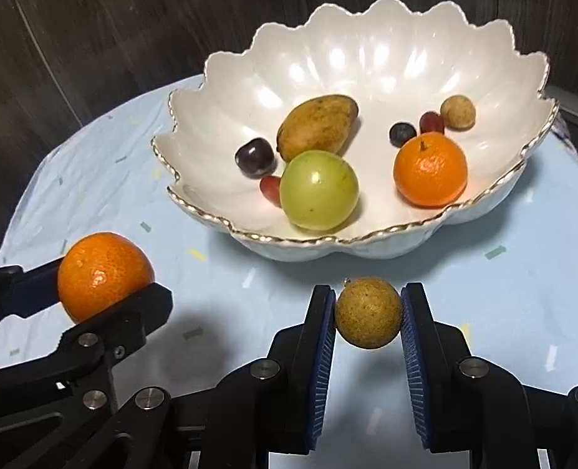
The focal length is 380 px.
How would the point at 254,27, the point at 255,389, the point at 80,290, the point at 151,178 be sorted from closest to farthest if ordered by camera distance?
the point at 255,389 < the point at 80,290 < the point at 151,178 < the point at 254,27

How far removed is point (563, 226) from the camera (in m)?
0.194

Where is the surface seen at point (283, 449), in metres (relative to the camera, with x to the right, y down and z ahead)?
(-0.003, 0.043, 0.069)

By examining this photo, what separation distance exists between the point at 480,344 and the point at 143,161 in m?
0.338

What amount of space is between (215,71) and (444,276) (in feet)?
0.844

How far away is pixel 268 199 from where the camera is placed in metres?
0.274

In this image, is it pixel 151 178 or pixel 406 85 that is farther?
pixel 151 178

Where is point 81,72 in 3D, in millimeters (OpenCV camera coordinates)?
(-316, -220, 467)

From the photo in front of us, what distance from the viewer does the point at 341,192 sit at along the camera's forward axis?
0.217m

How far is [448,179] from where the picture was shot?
207mm

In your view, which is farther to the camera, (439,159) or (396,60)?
(396,60)

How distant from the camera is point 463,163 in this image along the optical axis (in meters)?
0.208

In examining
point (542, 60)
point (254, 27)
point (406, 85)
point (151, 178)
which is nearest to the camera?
point (542, 60)

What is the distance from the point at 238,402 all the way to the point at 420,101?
0.297 m

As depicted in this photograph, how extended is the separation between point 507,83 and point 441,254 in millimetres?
143

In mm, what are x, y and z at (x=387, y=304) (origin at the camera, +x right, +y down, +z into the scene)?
(27, 20, 106)

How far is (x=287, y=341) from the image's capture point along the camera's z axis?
96mm

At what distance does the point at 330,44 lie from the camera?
0.337 metres

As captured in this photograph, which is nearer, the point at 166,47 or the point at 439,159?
the point at 439,159

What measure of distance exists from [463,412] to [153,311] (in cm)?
11.5

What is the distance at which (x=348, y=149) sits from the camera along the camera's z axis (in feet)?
0.929

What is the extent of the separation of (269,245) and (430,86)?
0.737 ft

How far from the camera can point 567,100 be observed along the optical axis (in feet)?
1.091
